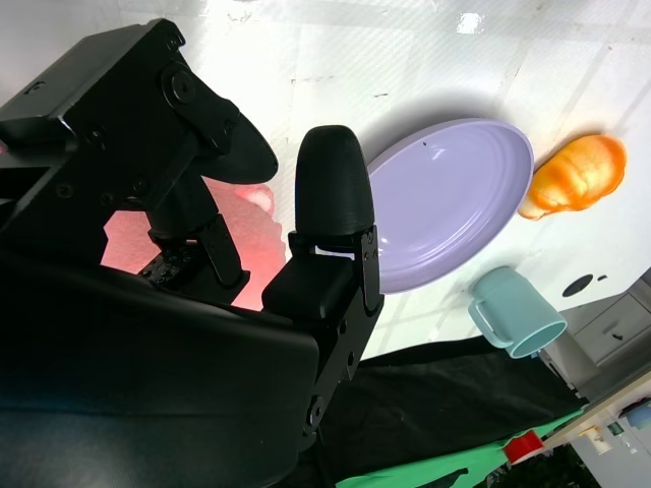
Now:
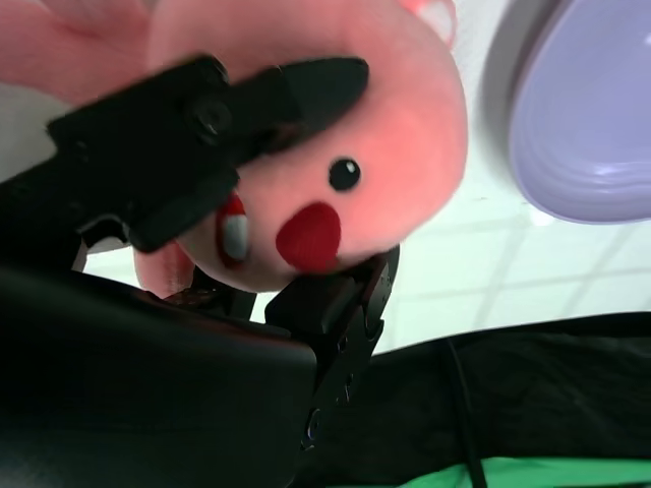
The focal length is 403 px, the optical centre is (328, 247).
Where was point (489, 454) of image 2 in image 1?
[342, 478]
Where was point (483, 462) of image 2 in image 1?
[337, 485]
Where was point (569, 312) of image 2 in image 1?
[383, 349]
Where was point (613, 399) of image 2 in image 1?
[426, 411]
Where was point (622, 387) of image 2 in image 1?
[431, 401]
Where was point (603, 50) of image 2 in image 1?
[374, 204]
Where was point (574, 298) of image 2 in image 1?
[385, 339]
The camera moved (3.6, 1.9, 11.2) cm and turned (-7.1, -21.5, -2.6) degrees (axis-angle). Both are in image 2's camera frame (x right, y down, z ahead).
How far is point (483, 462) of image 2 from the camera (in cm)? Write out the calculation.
Same point in image 1: (337, 485)
Lens distortion: small
Corrected for the turn = (337, 485) rotated by (7.1, 21.5, 2.6) degrees = (481, 440)
Disparity in y = 440 − 462 = -22 px
Pixels from centre = 440 − 247 = 193 px
Depth = (focal length × move down − pixels from centre × move ahead) ÷ disparity = (403 × 1.9 − 193 × 11.2) ÷ (-22) = (765.7 − 2161.6) ÷ (-22) = -1395.9 ÷ (-22) = 63.5 cm
